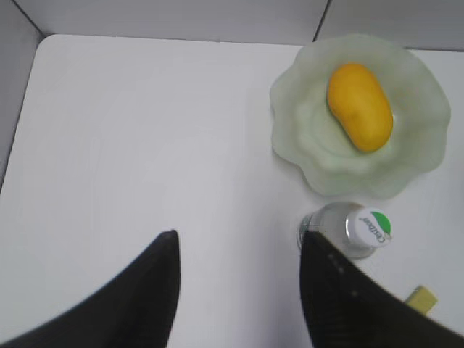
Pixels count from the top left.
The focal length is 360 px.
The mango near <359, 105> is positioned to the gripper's right.
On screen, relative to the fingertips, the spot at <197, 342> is lower.
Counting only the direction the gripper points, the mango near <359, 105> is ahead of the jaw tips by 328 mm.
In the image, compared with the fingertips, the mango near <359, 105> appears higher.
